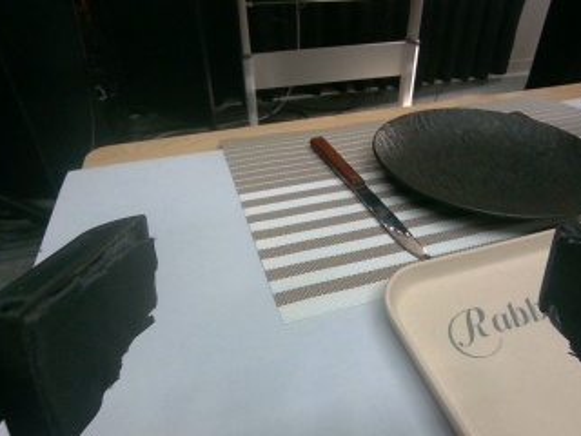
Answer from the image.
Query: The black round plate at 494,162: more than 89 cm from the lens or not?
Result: No.
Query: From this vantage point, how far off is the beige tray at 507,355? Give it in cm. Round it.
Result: 21 cm.
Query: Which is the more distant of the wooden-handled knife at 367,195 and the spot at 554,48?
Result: The spot at 554,48.
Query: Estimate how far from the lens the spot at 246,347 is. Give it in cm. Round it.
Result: 22 cm.
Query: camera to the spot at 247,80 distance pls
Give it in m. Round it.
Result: 1.69 m.
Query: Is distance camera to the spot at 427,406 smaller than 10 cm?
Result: No.
